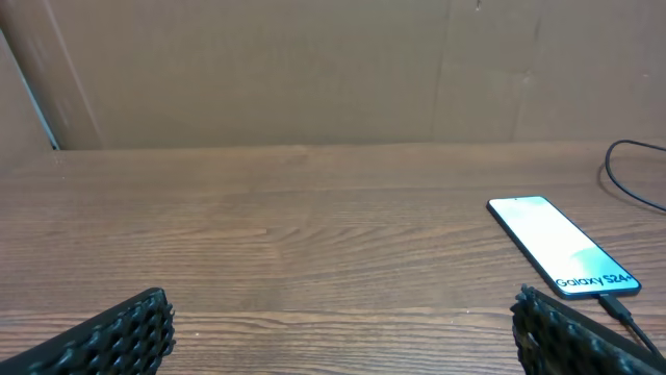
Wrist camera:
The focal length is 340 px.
In this image, the depth of the phone at (560, 247) is roughly 347 mm.
The distance between the camera and point (292, 95) comes out to 583 mm.
Of point (427, 25) and point (230, 147), the one with the larger depth is point (230, 147).
In this image, the depth of point (302, 324) is roughly 288 mm.
The phone at (560, 247) lies at a distance from point (456, 279) of about 121 mm.
Measured from the camera, the closer of point (456, 279) and point (360, 178) is point (456, 279).
